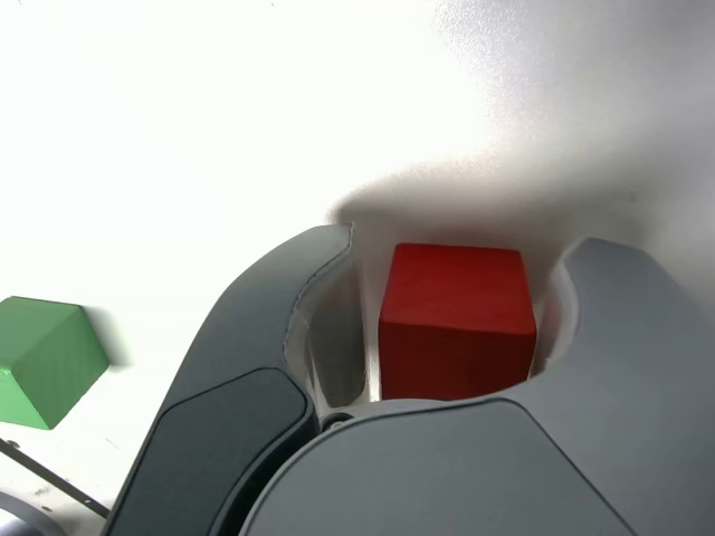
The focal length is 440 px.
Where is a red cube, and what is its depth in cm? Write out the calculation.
Location: (458, 326)
Opposite edges: (380, 321), (534, 321)
Apparent size = 534 - 380 = 154 px
True size ≈ 3.8 cm
Depth = focal length · true size / apparent size = 440 · 3.8 / 154 = 10.9 cm
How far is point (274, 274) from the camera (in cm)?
9.9
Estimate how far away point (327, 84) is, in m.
0.122
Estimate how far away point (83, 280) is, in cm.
19.0
